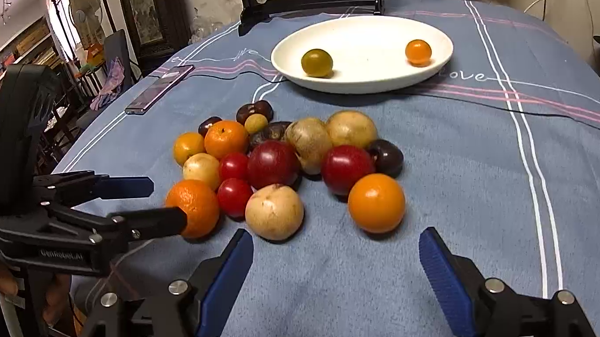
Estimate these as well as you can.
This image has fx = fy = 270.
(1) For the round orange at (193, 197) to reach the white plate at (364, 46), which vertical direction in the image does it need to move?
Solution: up
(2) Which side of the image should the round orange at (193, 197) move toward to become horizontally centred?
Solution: right
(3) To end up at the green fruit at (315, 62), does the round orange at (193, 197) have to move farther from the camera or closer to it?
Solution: farther
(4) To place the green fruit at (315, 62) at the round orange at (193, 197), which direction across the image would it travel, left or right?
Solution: left
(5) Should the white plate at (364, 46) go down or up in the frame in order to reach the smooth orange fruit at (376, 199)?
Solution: down
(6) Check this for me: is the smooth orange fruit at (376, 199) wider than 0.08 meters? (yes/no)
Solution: no
